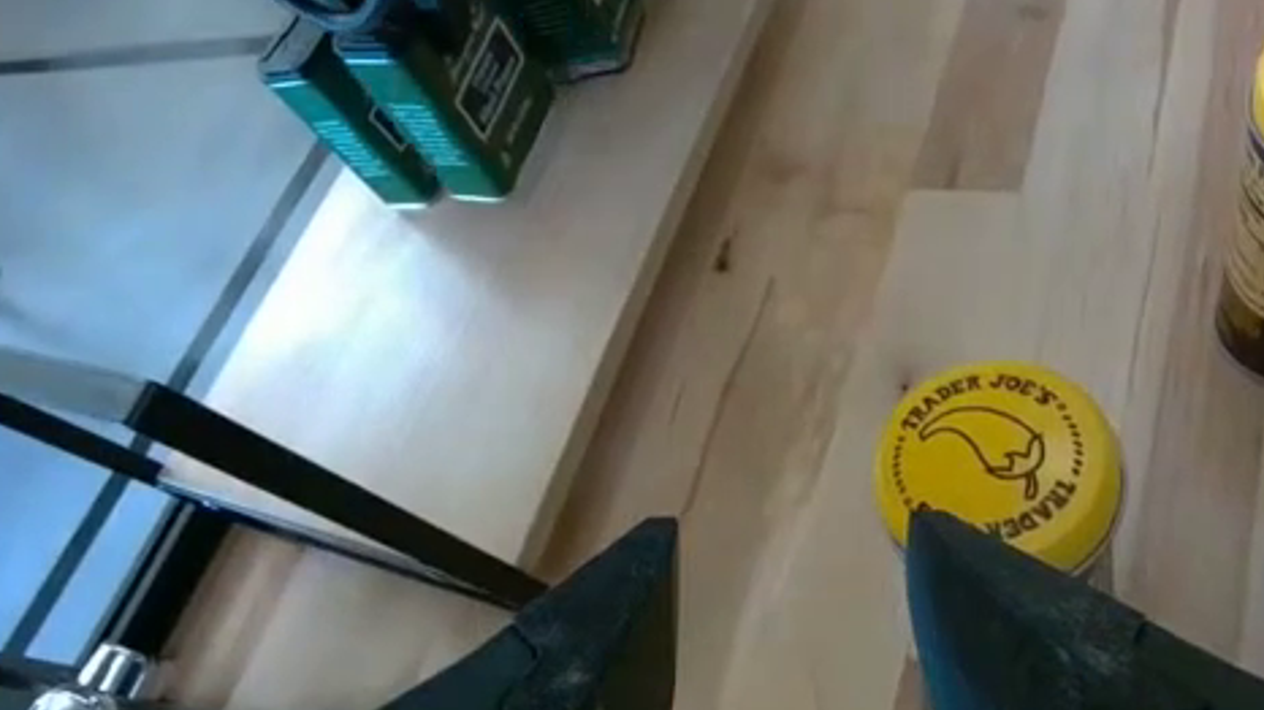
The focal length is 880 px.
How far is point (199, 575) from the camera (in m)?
0.400
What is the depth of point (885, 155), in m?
0.371
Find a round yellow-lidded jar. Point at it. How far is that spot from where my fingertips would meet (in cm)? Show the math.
Where the fingertips would meet: at (784, 555), depth: about 11.0 cm
Round yellow-lidded jar: at (996, 445), depth: about 17.4 cm
Ahead = object depth - fingertip depth = 17.4 - 11.0 = 6.4 cm
Right of the fingertips: about 4.8 cm
Down from the fingertips: about -1.0 cm
Total distance = sqrt(ahead^2 + right^2 + down^2) = sqrt(6.4^2 + 4.8^2 + (-1.0)^2) = 8.1 cm
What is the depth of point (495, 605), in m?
0.330
